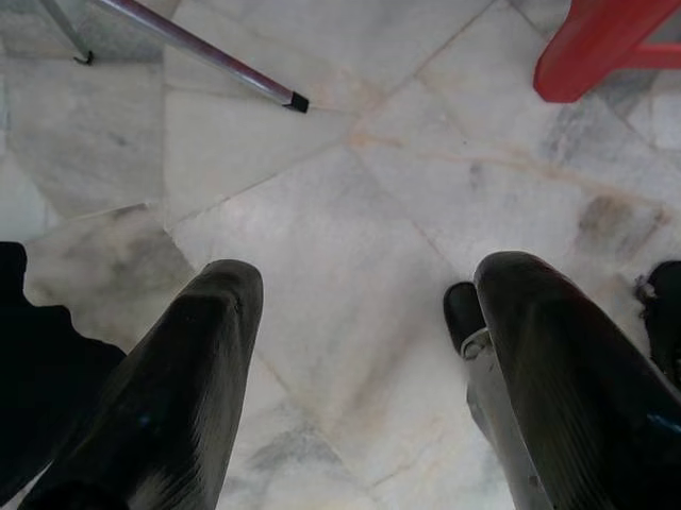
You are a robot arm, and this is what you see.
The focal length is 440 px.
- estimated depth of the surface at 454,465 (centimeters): 64.3
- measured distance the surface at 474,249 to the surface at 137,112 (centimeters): 58.5
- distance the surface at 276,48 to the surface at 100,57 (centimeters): 30.9
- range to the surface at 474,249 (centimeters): 64.0
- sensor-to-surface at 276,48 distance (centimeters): 67.5
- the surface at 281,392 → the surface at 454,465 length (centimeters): 28.2
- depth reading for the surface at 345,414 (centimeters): 66.5
